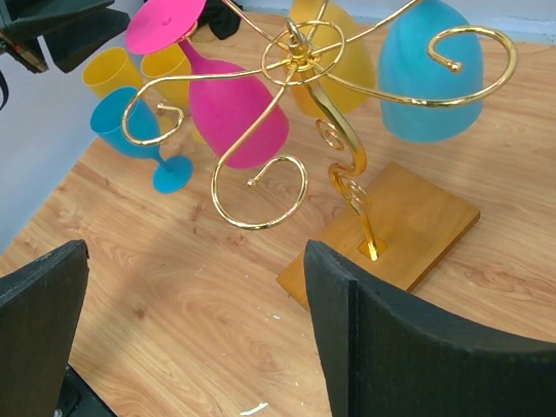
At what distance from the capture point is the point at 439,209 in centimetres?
53.7

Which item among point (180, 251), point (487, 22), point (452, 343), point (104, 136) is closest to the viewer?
point (452, 343)

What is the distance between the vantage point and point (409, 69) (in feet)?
1.123

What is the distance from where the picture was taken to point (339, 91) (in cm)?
40.9

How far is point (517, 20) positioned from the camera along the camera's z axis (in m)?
0.657

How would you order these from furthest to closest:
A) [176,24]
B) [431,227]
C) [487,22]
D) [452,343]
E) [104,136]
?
[487,22] → [104,136] → [431,227] → [176,24] → [452,343]

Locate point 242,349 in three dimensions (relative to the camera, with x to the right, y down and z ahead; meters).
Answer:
(-0.045, 0.170, 0.537)

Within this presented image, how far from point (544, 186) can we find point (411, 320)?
1.730ft

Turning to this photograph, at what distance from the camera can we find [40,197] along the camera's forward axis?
0.832 meters

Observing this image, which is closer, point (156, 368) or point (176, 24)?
point (176, 24)

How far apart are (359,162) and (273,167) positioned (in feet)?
1.025

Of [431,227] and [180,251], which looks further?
[180,251]

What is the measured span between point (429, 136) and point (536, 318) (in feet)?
0.742

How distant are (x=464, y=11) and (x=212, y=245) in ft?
1.666

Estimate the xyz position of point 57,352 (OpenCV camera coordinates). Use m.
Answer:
(-0.060, 0.039, 0.113)

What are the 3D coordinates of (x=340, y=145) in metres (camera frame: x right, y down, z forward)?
(0.048, -0.051, 0.363)

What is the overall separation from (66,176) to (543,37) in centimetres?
79.1

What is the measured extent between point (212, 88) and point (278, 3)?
581mm

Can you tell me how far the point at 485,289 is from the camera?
1.640 feet

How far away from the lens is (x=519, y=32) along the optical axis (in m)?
0.658

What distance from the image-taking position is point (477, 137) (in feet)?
1.936

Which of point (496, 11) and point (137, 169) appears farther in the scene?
point (137, 169)

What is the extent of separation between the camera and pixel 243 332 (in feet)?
1.799
